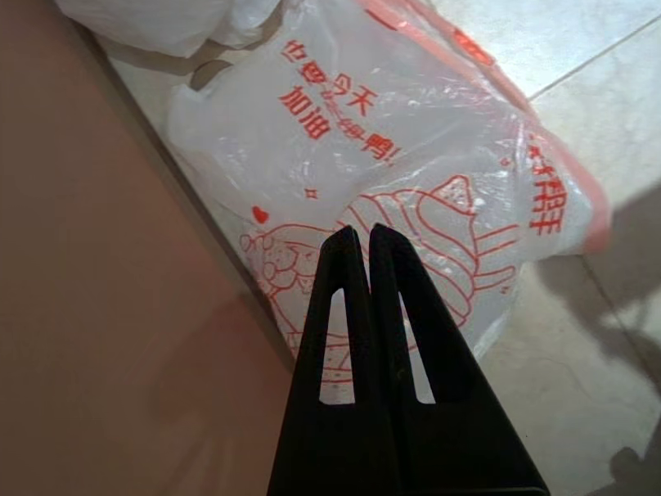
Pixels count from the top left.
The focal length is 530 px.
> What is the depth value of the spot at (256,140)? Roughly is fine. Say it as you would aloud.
Seventeen inches.
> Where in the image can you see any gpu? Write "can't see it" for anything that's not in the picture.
can't see it
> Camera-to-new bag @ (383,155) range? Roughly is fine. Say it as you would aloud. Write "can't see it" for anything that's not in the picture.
Sixteen inches.
